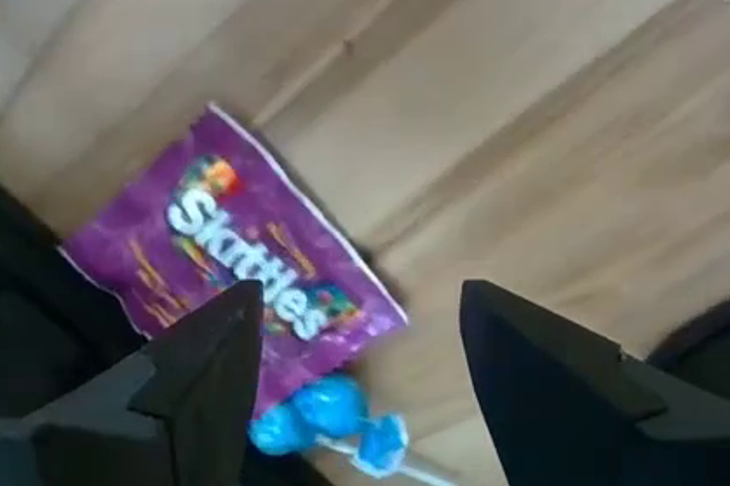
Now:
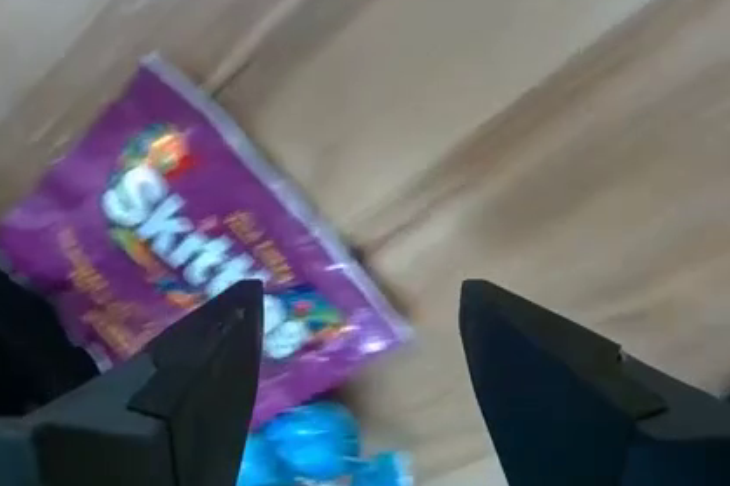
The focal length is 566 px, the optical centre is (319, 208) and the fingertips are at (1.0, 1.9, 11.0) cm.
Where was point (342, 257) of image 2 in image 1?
[356, 258]
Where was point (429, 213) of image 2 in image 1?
[423, 222]
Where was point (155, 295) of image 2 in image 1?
[209, 289]
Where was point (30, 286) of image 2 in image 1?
[102, 284]
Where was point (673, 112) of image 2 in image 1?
[606, 143]
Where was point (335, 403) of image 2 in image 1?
[348, 375]
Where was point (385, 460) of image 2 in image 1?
[388, 421]
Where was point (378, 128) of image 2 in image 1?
[386, 158]
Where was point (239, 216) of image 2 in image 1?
[277, 226]
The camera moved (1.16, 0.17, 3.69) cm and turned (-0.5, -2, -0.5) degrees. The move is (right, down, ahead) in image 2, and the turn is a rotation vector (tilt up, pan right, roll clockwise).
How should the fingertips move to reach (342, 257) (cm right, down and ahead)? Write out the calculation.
Match in image 1: (356, 258)
Lens distortion: small
With the camera's turn undone = (356, 258) rotated by (0.5, 2, 0.5) degrees = (375, 254)
Disparity in x = 375 - 342 = 33 px
Pixels from centre = 375 - 319 = 56 px
Depth = (focal length × move right - pixels from centre × move ahead) / disparity = (566 × 1.16 - 56 × 3.69) / 33 = (656.56 - 206.64) / 33 = 449.92 / 33 = 13.6 cm
Right of the camera = (x - centre x) × depth / focal length = (342 - 319) × 13.6 / 566 = 0.6 cm
Down from the camera = (y - centre y) × depth / focal length = (257 - 208) × 13.6 / 566 = 1.2 cm
Offset = (right, down, depth) - fingertips = (0.6, 1.2, 13.6) - (1.0, 1.9, 11.0) = (-0.4, -0.7, 2.6) cm
Between the fingers? no
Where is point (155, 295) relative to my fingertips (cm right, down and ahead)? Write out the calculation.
Match in image 1: (209, 289)
Lens distortion: small
With the camera's turn undone = (209, 289) rotated by (0.5, 2, 0.5) degrees = (229, 283)
Disparity in x = 229 - 155 = 74 px
Pixels from centre = 229 - 319 = -90 px
Depth = (focal length × move right - pixels from centre × move ahead) / disparity = (566 × 1.16 - (-90) × 3.69) / 74 = (656.56 - (-332.1)) / 74 = 988.66 / 74 = 13.4 cm
Right of the camera = (x - centre x) × depth / focal length = (155 - 319) × 13.4 / 566 = -3.9 cm
Down from the camera = (y - centre y) × depth / focal length = (295 - 208) × 13.4 / 566 = 2.1 cm
Offset = (right, down, depth) - fingertips = (-3.9, 2.1, 13.4) - (1.0, 1.9, 11.0) = (-4.9, 0.2, 2.4) cm
Between the fingers? no
